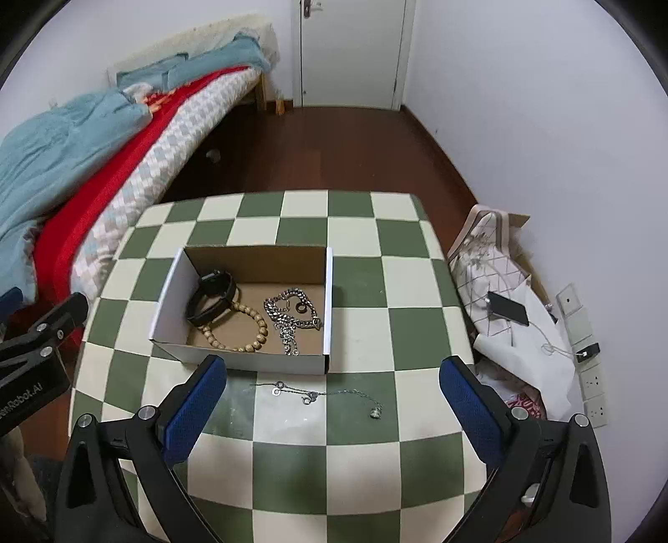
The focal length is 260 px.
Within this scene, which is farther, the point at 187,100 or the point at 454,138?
the point at 454,138

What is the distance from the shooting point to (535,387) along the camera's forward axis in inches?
16.24

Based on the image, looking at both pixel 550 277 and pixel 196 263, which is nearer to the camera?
pixel 196 263

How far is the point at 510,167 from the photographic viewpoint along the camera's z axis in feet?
2.498

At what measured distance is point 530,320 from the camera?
574 millimetres

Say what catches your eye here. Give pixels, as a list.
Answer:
- thin silver necklace (322,394)

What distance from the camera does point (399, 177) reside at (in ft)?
4.092

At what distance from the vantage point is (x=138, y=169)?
1.583 ft

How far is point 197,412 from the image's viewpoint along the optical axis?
7.6cm

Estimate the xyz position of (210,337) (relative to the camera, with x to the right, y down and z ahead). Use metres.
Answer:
(-0.144, 0.063, 0.277)

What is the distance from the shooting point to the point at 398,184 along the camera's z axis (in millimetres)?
1204

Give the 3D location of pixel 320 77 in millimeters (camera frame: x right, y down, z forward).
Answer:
(-99, -1694, 1609)

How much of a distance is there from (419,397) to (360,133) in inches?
68.08

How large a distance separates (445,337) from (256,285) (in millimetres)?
248

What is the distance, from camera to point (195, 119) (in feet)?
2.299

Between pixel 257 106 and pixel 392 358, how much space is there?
2289 mm

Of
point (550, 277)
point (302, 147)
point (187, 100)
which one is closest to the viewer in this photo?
point (550, 277)

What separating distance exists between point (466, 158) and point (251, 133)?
1400mm
